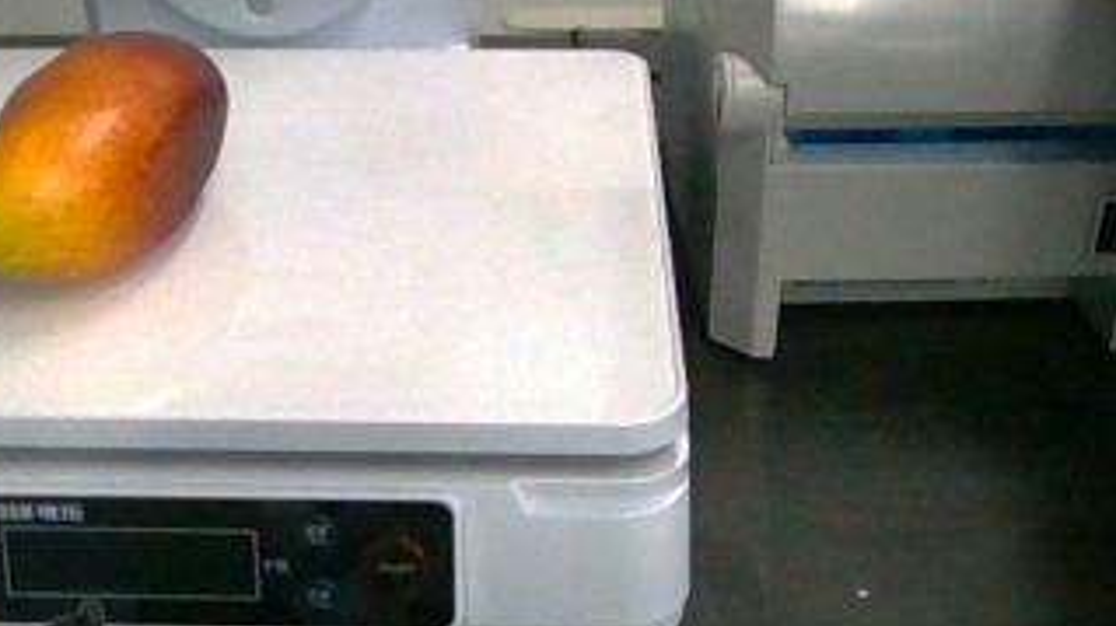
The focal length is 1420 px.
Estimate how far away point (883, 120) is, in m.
0.503
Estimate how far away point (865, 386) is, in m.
0.529
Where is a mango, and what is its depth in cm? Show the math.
Position in the image: (85, 159)
Endpoints: (4, 103), (184, 223)
Apparent size = √((184 − 4)² + (223 − 103)²) = 216 px
Physical size ≈ 6.1 cm
Distance from the camera = focal length × physical size / apparent size = 1420 × 6.1 / 216 = 40.1 cm
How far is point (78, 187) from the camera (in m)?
0.393
